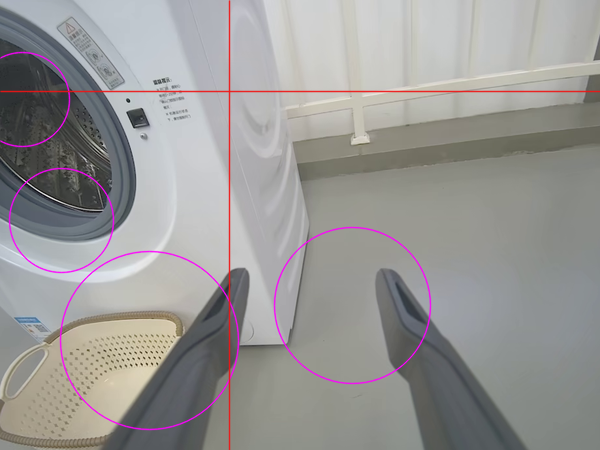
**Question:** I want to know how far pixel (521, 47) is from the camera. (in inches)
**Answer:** It's roughly 40.4 inches from the lens.

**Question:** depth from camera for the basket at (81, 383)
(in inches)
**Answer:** 23.6 inches, roughly.

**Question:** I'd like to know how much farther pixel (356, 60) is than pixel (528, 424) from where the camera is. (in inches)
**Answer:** Around 25.2 inches deeper.

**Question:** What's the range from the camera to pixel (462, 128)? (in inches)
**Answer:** Maybe 44.4 inches.

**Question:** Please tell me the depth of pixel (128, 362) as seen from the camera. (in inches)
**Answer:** Somewhere near 24.7 inches.

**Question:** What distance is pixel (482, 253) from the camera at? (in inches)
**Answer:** Around 28.0 inches.

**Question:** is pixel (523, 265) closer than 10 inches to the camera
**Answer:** No.

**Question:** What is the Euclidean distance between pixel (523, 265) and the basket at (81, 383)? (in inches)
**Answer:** It's about 36.0 inches.

